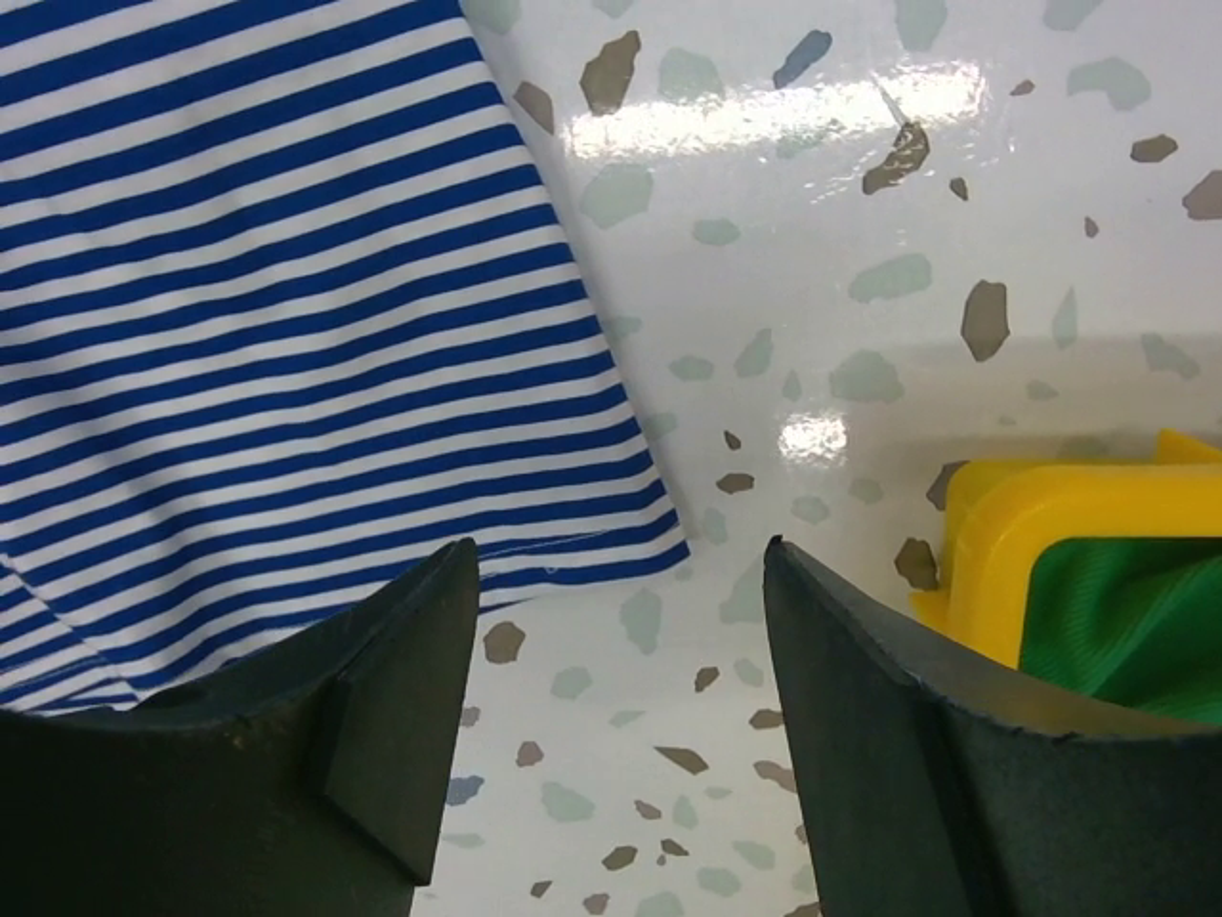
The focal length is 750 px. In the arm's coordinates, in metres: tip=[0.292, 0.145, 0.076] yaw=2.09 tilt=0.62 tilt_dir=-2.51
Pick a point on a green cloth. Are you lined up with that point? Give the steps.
Green cloth: pixel (1121, 629)
Going straight down, the gripper lands at: (639, 475)
Error right in the image ≈ 0.117 m
Error up in the image ≈ -0.025 m
Image right, in the arm's axes = (cos(yaw), sin(yaw)) = (cos(2.09), sin(2.09)) = (-0.496, 0.868)
Image up, in the arm's axes = (-sin(yaw), cos(yaw)) = (-0.868, -0.496)
Move = error right × image right + error up × image up = 0.117 × (-0.496, 0.868) + (-0.025) × (-0.868, -0.496) = (-0.036, 0.114) m
New position = tip + move = (0.292, 0.145) + (-0.036, 0.114) = (0.256, 0.259) m
Length of the move = √((-0.036)² + 0.114²) = 0.120 m
Lined up (within 0.02 m)? 0.120 ≥ 0.02, so no
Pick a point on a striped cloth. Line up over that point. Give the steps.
Striped cloth: pixel (302, 348)
Going straight down, the gripper lands at: (639, 475)
Error right in the image ≈ -0.093 m
Error up in the image ≈ 0.035 m
Image right, in the arm's axes = (cos(yaw), sin(yaw)) = (cos(2.09), sin(2.09)) = (-0.496, 0.868)
Image up, in the arm's axes = (-sin(yaw), cos(yaw)) = (-0.868, -0.496)
Move = error right × image right + error up × image up = -0.093 × (-0.496, 0.868) + 0.035 × (-0.868, -0.496) = (0.016, -0.098) m
New position = tip + move = (0.292, 0.145) + (0.016, -0.098) = (0.308, 0.047) m
Length of the move = √(0.016² + (-0.098)²) = 0.099 m
Lined up before moving (within 0.02 m)? 0.099 ≥ 0.02, so no
